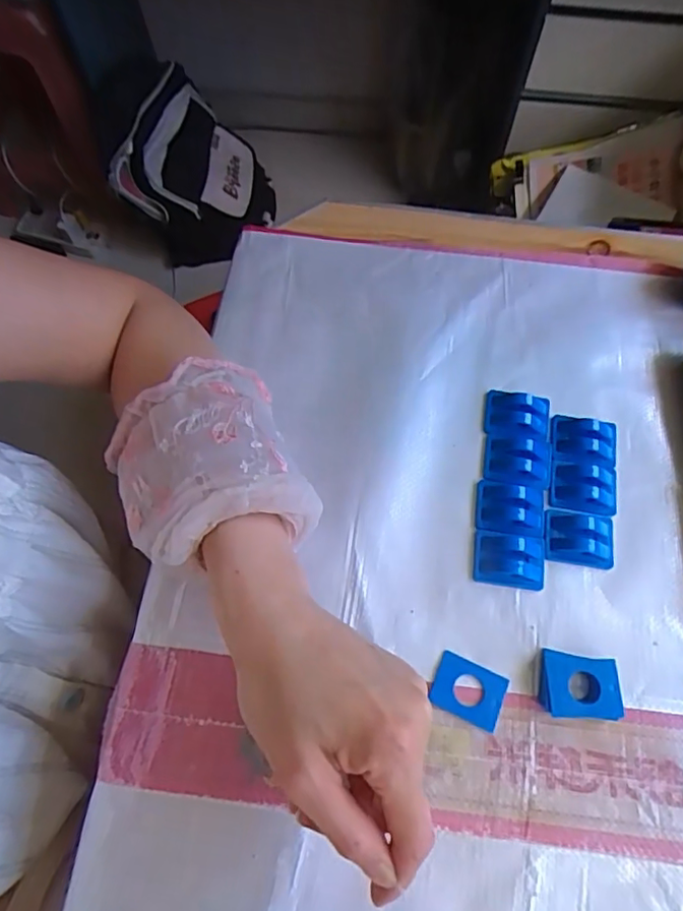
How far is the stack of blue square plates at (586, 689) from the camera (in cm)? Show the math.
Opposite edges: (537, 685), (620, 686)
Real span ≈ 4.8 cm
Span in the image = √((620 - 537)² + (686 - 685)²) = 83 px
Focal length ≈ 580 px
Distance = focal length × real span / span in the image = 580 × 4.8 / 83 = 33.5 cm
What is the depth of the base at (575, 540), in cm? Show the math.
Opposite edges: (545, 540), (613, 540)
Real span ≈ 4.3 cm
Span in the image = 613 - 545 = 68 px
Distance = focal length × real span / span in the image = 580 × 4.3 / 68 = 36.7 cm
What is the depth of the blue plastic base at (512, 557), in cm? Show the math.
Opposite edges: (473, 561), (544, 561)
Real span ≈ 4.5 cm
Span in the image = 544 - 473 = 71 px
Distance = focal length × real span / span in the image = 580 × 4.5 / 71 = 36.8 cm
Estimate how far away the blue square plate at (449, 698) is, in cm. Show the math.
Opposite edges: (433, 674), (501, 708)
Real span ≈ 4.5 cm
Span in the image = √((501 - 433)² + (708 - 674)²) = 76 px
Distance = focal length × real span / span in the image = 580 × 4.5 / 76 = 34.3 cm
